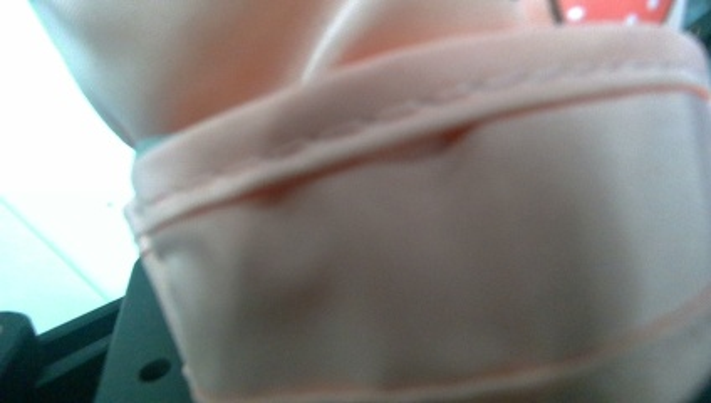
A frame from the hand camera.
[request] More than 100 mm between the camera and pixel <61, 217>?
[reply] Yep.
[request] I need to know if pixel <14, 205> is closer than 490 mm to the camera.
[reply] Yep.
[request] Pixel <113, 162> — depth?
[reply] ~211 mm.
